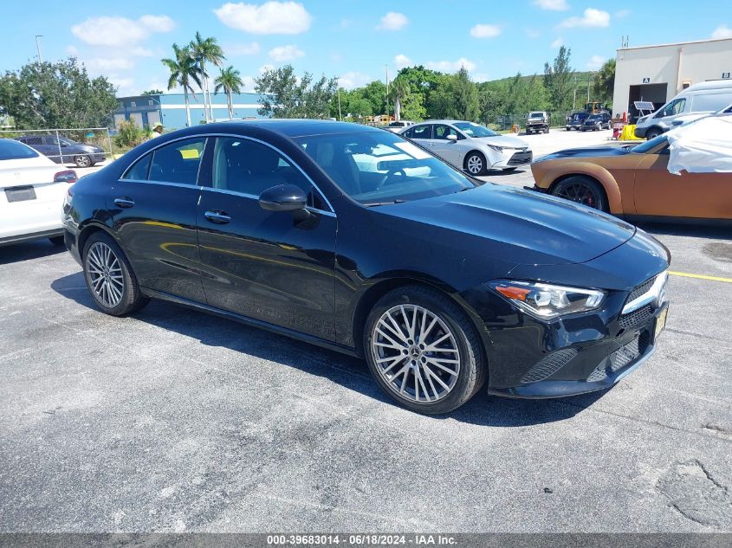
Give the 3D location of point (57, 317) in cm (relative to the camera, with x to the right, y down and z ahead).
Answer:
(-279, 39, 541)

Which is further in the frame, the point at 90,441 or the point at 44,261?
the point at 44,261

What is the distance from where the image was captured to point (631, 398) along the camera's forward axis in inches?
141

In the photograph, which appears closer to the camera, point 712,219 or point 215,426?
point 215,426

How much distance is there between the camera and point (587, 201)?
8.21 m

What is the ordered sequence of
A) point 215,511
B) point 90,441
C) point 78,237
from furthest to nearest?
1. point 78,237
2. point 90,441
3. point 215,511

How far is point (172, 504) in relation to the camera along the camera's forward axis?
274 cm

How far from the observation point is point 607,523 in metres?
2.52

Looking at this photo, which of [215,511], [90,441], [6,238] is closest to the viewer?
[215,511]

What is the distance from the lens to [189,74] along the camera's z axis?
7062cm

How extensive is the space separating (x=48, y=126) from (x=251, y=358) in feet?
117

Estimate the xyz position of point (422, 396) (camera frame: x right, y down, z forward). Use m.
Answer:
(0.32, 0.70, 3.44)

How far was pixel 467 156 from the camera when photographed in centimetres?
1593

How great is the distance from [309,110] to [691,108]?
25.9 meters

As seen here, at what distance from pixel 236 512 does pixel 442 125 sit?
49.5ft

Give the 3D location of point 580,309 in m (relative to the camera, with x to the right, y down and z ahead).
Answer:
(1.09, 0.18, 3.02)

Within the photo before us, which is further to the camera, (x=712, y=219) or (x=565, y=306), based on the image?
(x=712, y=219)

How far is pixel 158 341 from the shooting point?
4.75 m

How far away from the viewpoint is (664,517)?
2.54 m

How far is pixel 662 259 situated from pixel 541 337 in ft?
3.75

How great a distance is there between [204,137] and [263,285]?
51.5 inches

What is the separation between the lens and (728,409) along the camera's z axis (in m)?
3.40

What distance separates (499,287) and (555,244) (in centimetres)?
50
